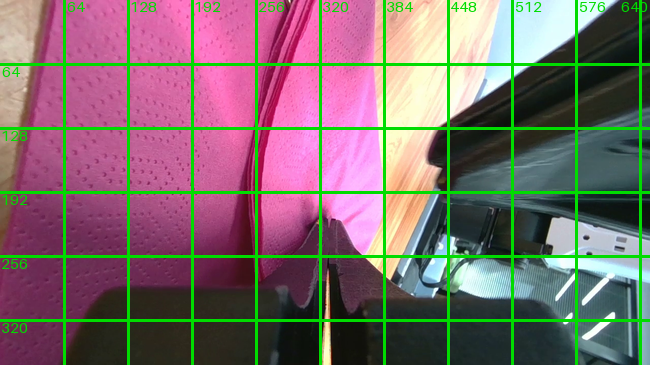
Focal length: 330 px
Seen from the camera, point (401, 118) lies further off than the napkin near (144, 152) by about 6.0 inches.
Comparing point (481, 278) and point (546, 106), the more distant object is point (481, 278).
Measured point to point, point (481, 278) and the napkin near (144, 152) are 190.6 inches apart.
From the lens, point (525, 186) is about 3.1 inches away.
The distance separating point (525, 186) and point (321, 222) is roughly 3.1 inches.
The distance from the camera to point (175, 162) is 2.9 inches.
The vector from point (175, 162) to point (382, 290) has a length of 2.2 inches.
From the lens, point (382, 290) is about 3.0 inches away.
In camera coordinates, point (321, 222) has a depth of 5.4 inches.
